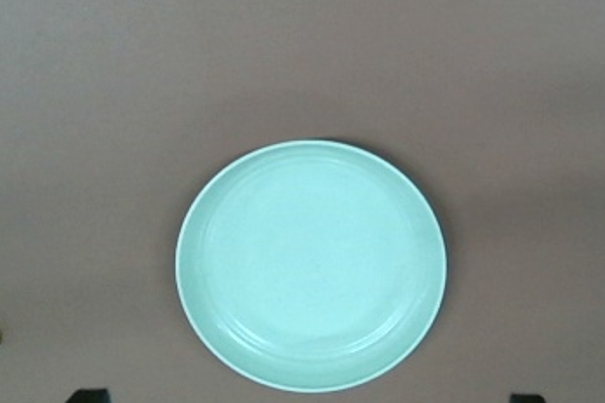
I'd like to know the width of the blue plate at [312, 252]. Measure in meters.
Approximately 0.198 m.
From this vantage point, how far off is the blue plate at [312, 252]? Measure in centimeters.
Somewhere near 51.2 cm.
